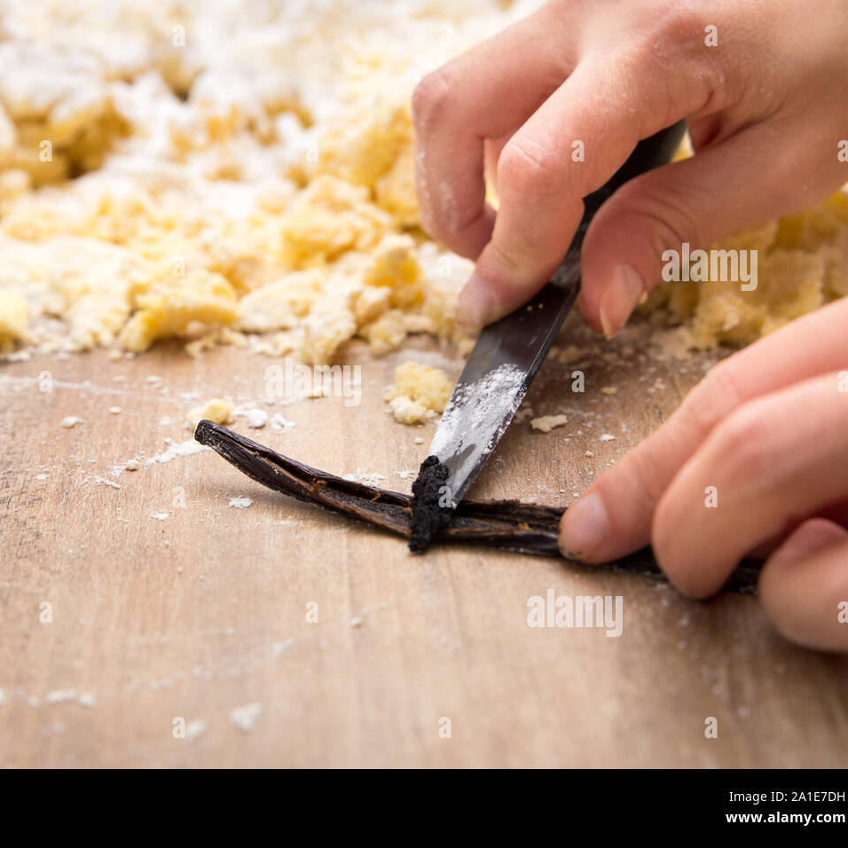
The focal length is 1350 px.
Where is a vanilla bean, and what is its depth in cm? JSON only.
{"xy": [398, 509], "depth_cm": 29.1}
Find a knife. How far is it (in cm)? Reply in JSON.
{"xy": [509, 367], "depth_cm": 31.5}
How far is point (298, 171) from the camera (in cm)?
40.9
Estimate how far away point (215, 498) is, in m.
0.302
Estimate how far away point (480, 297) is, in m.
0.326
